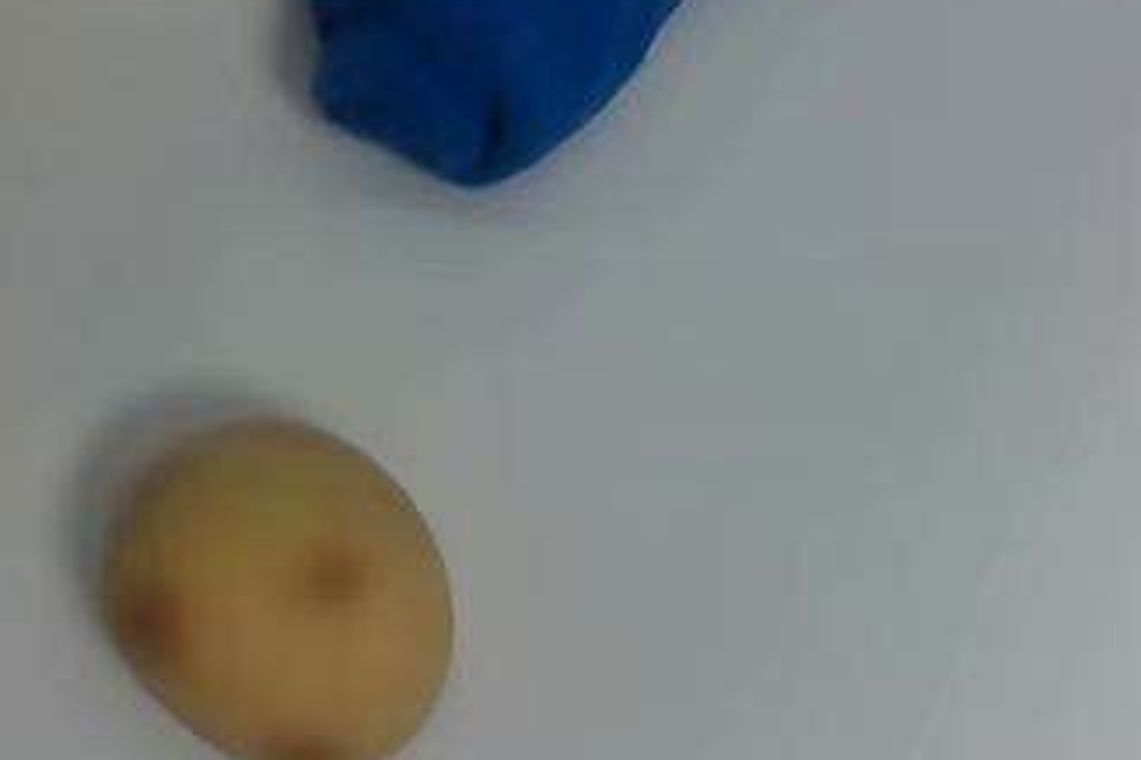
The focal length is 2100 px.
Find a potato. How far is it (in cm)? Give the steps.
Position in the image: (278, 604)
Opposite edges: (155, 469), (417, 731)
Size in pixels = √((417 - 155)² + (731 - 469)²) = 371 px
Real size ≈ 7.4 cm
Distance = focal length × real size / size in pixels = 2100 × 7.4 / 371 = 41.9 cm
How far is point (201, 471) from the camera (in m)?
0.415
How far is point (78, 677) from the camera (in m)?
0.447
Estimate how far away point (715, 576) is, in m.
0.478
